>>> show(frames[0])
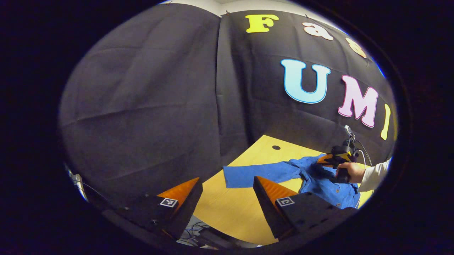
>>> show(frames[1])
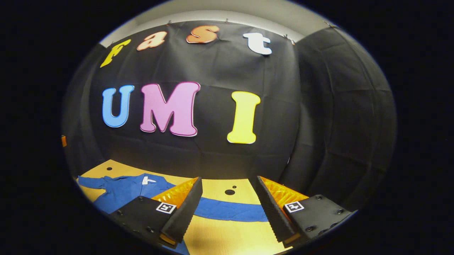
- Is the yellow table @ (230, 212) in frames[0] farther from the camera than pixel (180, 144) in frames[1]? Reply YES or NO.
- NO
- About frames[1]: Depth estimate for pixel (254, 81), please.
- 599 mm
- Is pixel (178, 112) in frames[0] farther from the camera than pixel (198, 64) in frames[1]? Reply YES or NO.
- YES
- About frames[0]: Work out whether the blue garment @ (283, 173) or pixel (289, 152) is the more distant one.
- pixel (289, 152)
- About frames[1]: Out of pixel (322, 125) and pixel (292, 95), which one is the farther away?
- pixel (292, 95)
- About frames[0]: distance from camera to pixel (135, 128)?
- 479 mm
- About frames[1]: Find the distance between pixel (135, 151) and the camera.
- 567 mm
